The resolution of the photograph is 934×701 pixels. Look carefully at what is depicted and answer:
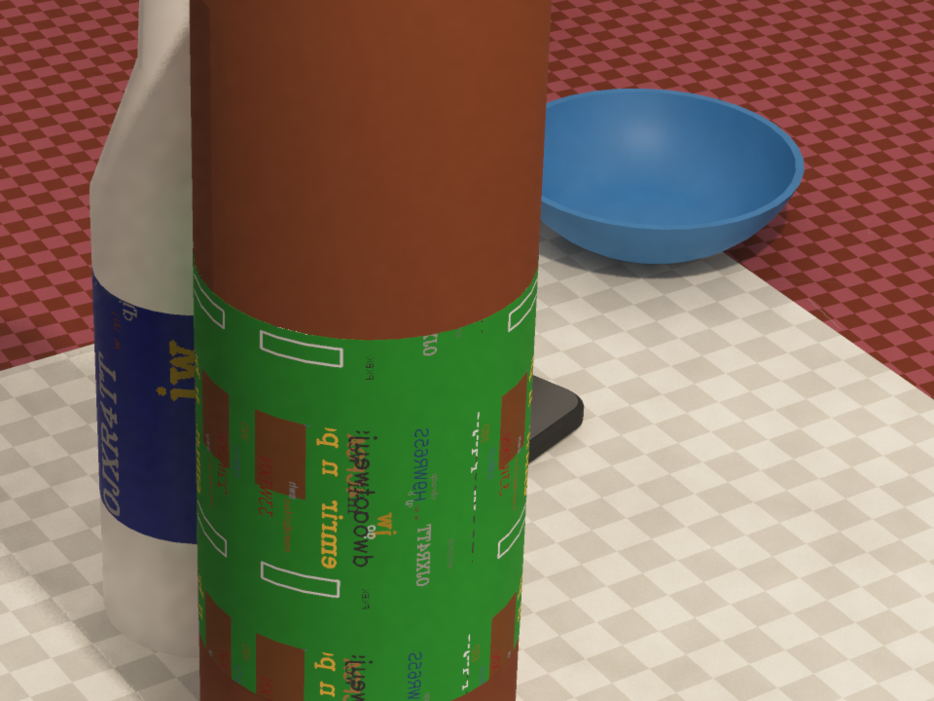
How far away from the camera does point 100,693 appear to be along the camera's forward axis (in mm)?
871

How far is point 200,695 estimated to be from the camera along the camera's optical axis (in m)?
0.843

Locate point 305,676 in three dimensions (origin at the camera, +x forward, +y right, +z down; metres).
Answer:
(0.797, -0.042, 0.085)

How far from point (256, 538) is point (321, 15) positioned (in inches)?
5.90

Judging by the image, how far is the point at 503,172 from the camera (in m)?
0.735

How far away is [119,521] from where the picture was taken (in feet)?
2.870

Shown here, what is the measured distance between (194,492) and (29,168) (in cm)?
31.6

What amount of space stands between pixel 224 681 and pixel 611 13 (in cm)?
52.7

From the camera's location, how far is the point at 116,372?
2.783 feet

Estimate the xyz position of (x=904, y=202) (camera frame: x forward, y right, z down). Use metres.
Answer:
(1.142, 0.163, -0.055)

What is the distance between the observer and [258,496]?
2.543ft

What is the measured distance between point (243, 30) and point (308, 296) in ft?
0.224

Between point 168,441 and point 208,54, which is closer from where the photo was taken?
point 208,54

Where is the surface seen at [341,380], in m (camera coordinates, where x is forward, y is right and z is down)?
(0.748, -0.031, 0.007)

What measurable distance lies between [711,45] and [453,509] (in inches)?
20.27

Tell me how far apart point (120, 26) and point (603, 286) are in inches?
10.91

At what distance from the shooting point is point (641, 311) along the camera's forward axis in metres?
1.066

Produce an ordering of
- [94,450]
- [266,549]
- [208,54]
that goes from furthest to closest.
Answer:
[94,450] > [266,549] > [208,54]

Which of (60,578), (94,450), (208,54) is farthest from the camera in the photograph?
(94,450)

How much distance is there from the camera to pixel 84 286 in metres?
1.068

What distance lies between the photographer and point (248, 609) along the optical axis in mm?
796

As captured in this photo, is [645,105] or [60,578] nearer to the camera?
[60,578]
